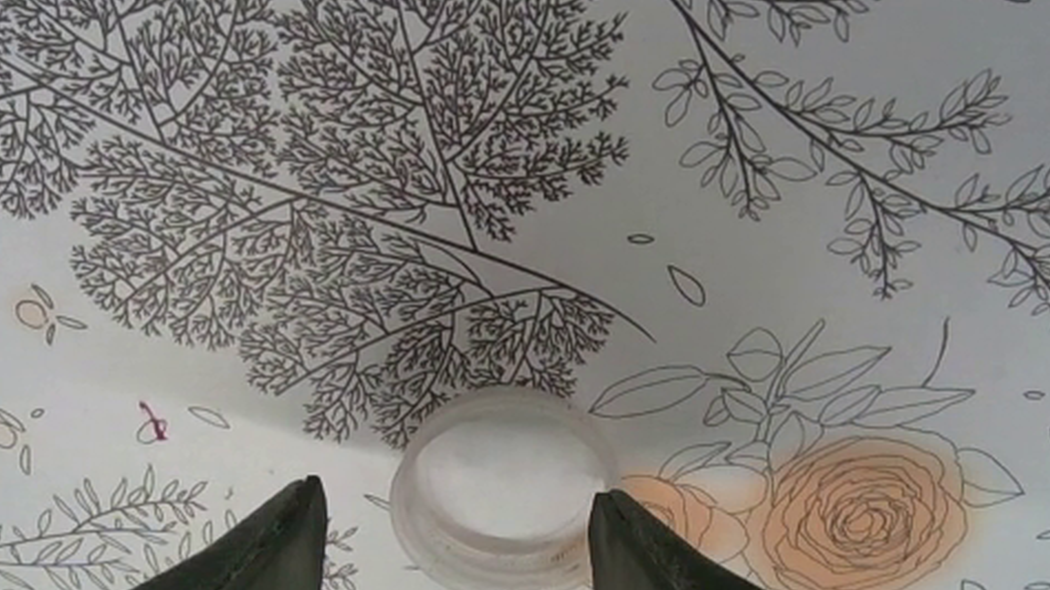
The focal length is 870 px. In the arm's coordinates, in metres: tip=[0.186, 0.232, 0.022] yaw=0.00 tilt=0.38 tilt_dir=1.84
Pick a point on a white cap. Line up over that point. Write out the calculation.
White cap: at (500, 491)
Where the gripper would land: (465, 460)
Offset right in the image ≈ 0.006 m
Offset up in the image ≈ -0.007 m
Image right, in the arm's axes = (cos(yaw), sin(yaw)) = (cos(0.00), sin(0.00)) = (1.000, 0.000)
Image up, in the arm's axes = (-sin(yaw), cos(yaw)) = (0.000, 1.000)
Move = offset right × image right + offset up × image up = 0.006 × (1.000, 0.000) + (-0.007) × (0.000, 1.000) = (0.006, -0.007) m
Target = tip + move = (0.186, 0.232) + (0.006, -0.007) = (0.192, 0.225) m
Distance to move = √(0.006² + (-0.007)²) = 0.009 m
Lined up already (within 0.02 m)? 0.009 < 0.02, so yes
